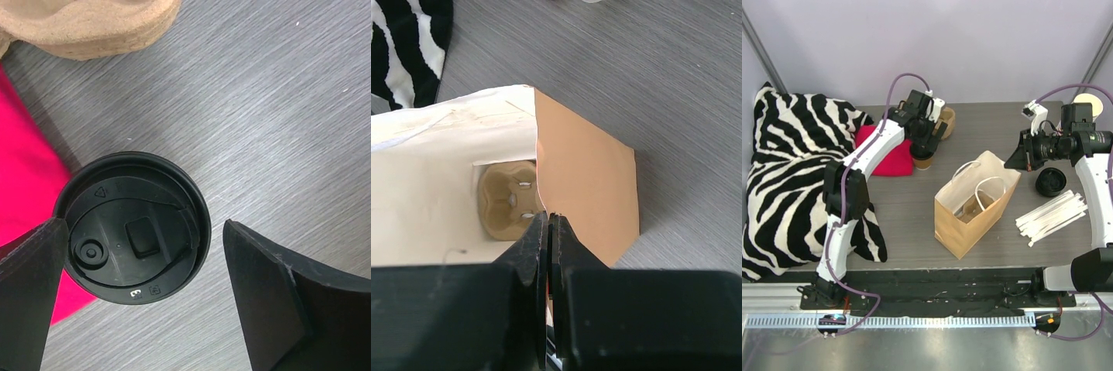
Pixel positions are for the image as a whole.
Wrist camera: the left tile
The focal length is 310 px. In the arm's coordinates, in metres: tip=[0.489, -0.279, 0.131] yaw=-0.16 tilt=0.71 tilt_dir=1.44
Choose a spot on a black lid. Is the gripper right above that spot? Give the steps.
Black lid: at (131, 237)
Going straight down, the gripper lands at: (144, 225)
Offset right in the picture ~ -0.006 m
Offset up in the picture ~ -0.003 m
Picture right, in the arm's axes = (cos(yaw), sin(yaw)) = (cos(-0.16), sin(-0.16)) = (0.987, -0.159)
Picture up, in the arm's axes = (-sin(yaw), cos(yaw)) = (0.159, 0.987)
Move = offset right * picture right + offset up * picture up = -0.006 * (0.987, -0.159) + (-0.003) * (0.159, 0.987) = (-0.006, -0.002) m
New position = tip + move = (0.489, -0.279) + (-0.006, -0.002) = (0.483, -0.281) m
Length of the move = sqrt((-0.006)**2 + (-0.002)**2) = 0.006 m
Lined up (within 0.02 m)? 0.006 < 0.02, so yes
